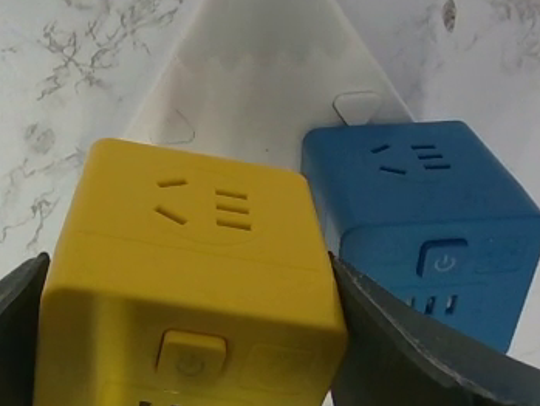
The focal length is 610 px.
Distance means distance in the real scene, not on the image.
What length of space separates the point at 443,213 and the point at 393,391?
87mm

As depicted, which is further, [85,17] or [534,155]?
[534,155]

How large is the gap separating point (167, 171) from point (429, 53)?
0.15 m

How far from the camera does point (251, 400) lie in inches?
4.77

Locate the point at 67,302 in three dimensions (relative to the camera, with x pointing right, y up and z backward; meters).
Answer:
(-0.037, -0.018, -0.108)

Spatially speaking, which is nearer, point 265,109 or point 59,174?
point 265,109

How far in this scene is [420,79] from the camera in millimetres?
259

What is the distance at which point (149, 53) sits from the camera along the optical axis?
0.24 metres

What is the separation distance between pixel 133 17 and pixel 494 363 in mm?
191

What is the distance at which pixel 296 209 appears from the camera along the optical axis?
0.481ft

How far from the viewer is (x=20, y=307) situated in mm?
114

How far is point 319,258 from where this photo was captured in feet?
0.44

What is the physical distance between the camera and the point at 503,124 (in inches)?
10.69

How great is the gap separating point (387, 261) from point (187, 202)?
0.221 ft

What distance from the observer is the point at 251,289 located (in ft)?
0.39

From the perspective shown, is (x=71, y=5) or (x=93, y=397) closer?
(x=93, y=397)

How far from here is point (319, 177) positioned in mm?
200

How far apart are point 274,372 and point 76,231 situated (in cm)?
4.8

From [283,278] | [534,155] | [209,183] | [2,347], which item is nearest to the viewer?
[2,347]

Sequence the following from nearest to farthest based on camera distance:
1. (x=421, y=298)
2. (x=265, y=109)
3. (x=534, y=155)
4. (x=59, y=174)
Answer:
(x=421, y=298)
(x=265, y=109)
(x=59, y=174)
(x=534, y=155)

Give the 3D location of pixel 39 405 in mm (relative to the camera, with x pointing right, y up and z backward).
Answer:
(-46, -41, -117)

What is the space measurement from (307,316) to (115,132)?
0.16m

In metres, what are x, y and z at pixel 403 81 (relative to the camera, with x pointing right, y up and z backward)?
(0.054, 0.050, -0.258)
